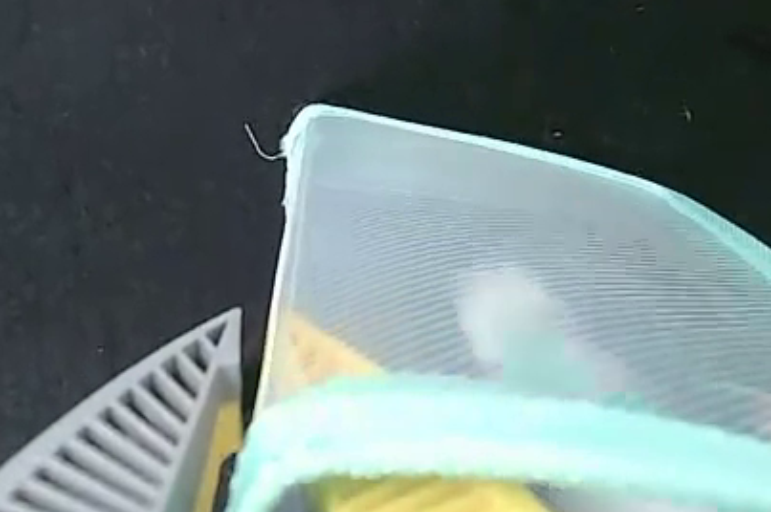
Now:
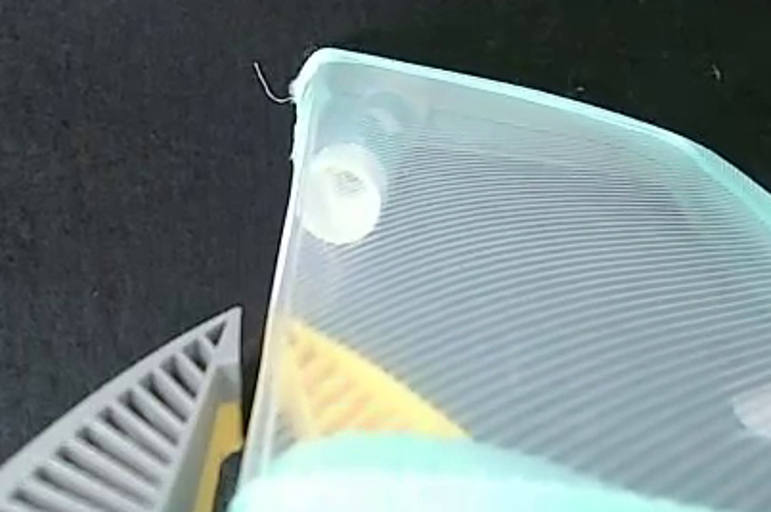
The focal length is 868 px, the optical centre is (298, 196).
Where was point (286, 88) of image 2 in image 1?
[276, 145]
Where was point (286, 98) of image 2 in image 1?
[276, 155]
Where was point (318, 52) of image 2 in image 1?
[306, 108]
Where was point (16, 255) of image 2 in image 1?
[22, 316]
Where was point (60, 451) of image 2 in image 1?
on the gripper
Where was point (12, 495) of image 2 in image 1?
on the gripper
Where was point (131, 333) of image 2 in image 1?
hidden
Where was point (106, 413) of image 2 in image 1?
on the gripper
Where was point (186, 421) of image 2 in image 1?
on the gripper
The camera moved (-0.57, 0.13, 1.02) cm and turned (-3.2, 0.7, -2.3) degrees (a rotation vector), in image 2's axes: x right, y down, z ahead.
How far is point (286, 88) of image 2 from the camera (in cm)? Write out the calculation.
Same point in image 1: (276, 145)
Lens distortion: small
Without the rotation = (276, 145) rotated by (3.2, -0.7, 2.3) degrees = (268, 95)
Disparity in x = 268 - 286 = -18 px
Pixels from centre = 268 - 298 = -30 px
Depth = (focal length * move right - pixels from centre * move ahead) / disparity = (868 * (-0.57) - (-30) * 1.02) / (-18) = (-494.76 - (-30.6)) / (-18) = -464.16 / (-18) = 25.8 cm
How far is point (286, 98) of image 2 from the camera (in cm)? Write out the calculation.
Same point in image 1: (276, 155)
Lens distortion: small
Without the rotation = (276, 155) rotated by (3.2, -0.7, 2.3) degrees = (268, 105)
Disparity in x = 268 - 286 = -18 px
Pixels from centre = 268 - 298 = -30 px
Depth = (focal length * move right - pixels from centre * move ahead) / disparity = (868 * (-0.57) - (-30) * 1.02) / (-18) = (-494.76 - (-30.6)) / (-18) = -464.16 / (-18) = 25.8 cm
